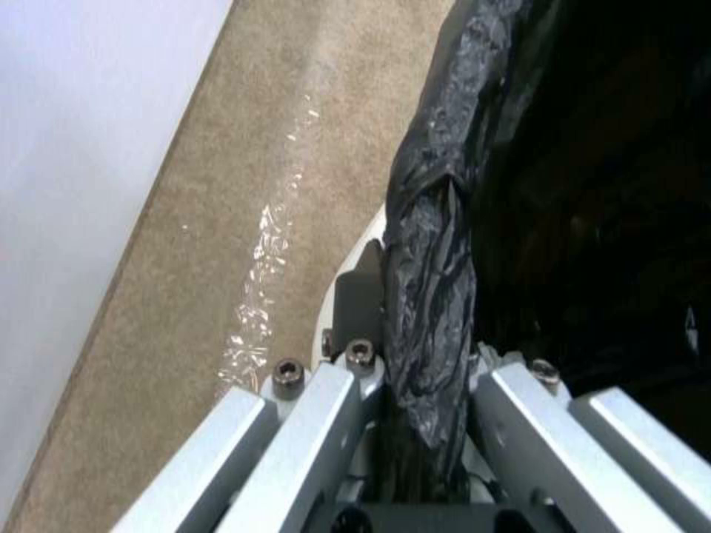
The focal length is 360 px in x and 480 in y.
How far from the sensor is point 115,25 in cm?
35.1

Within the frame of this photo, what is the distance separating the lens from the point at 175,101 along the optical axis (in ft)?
1.548

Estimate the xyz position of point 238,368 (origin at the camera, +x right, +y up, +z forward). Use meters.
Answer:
(-0.129, -0.085, 0.398)

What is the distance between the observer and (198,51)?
20.03 inches

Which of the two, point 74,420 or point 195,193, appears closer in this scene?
point 74,420

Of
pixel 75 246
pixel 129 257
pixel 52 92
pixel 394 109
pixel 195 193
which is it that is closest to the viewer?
pixel 52 92

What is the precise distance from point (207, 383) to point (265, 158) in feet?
0.786

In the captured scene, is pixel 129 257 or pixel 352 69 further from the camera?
pixel 352 69

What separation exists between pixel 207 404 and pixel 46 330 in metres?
0.151

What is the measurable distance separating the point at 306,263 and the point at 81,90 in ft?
0.834

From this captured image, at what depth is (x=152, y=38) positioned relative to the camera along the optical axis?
40.7 cm

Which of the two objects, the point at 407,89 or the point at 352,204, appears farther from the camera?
the point at 407,89

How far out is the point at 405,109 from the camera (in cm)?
56.5

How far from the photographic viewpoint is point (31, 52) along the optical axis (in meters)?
0.274

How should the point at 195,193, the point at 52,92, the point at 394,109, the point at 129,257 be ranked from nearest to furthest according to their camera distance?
the point at 52,92 → the point at 129,257 → the point at 195,193 → the point at 394,109

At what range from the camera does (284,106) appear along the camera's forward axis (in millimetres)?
543

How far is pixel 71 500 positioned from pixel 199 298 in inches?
7.20

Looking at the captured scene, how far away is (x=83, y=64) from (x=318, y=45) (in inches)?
14.13

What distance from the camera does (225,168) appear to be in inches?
19.37

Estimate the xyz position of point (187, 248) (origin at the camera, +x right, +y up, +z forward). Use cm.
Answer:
(-20.6, 1.6, 44.3)

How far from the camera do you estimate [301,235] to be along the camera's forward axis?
466mm

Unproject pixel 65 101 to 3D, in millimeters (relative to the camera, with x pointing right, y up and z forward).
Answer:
(-249, 106, 309)

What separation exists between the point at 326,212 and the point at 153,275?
0.217 m
